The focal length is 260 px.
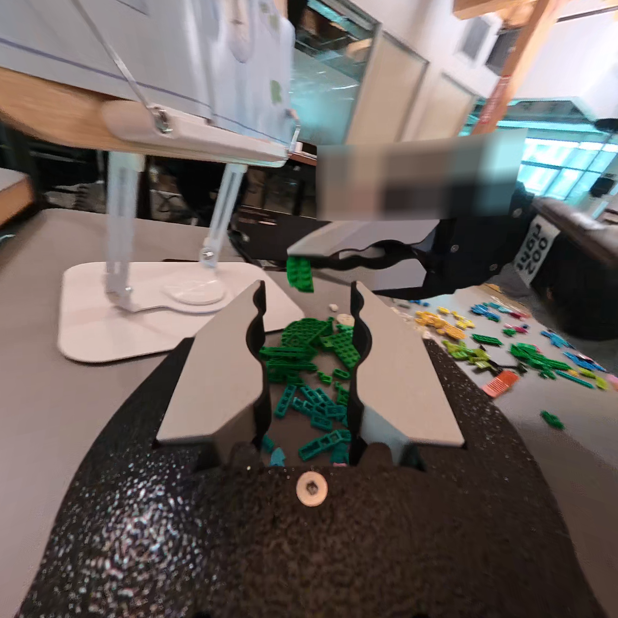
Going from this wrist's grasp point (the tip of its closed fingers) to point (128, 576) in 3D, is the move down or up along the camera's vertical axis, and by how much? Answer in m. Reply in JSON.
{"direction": "down", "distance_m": 0.056}

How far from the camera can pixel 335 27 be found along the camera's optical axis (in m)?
3.15

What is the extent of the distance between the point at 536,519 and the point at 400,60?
197.45 inches

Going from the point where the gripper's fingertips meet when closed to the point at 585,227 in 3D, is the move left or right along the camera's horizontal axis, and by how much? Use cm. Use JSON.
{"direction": "right", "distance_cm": 14.8}

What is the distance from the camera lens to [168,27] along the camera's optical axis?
144 mm

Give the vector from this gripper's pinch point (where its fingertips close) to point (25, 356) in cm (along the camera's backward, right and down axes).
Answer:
(-3.2, -20.2, 4.9)

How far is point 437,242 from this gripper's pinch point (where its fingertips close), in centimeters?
10.5

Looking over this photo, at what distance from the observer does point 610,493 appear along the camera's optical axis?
222 mm

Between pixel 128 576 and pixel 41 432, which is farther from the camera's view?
pixel 41 432

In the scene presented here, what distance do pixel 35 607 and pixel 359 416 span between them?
0.07 metres

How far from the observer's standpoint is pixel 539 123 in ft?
13.72

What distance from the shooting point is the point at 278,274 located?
0.41 m

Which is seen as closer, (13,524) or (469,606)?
(469,606)

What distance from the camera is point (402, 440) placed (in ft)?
0.21

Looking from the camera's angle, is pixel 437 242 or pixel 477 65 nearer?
pixel 437 242

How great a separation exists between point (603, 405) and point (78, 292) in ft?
2.08

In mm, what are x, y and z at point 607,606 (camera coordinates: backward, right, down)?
(-151, 173, 173)

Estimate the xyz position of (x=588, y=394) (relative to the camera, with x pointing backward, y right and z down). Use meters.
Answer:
(-0.357, 0.385, 0.117)

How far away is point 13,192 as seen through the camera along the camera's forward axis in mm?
315

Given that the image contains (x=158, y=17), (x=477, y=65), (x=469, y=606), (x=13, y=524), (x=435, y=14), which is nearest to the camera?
(x=469, y=606)

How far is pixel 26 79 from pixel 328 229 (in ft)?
0.48

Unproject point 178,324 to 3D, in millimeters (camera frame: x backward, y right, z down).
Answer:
(-249, -125, 15)

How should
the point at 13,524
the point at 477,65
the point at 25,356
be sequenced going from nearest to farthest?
the point at 13,524, the point at 25,356, the point at 477,65

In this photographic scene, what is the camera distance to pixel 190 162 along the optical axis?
1816mm

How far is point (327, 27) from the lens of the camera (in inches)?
122.90

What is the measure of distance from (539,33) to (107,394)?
4.60 m

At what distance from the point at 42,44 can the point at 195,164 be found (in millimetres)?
2075
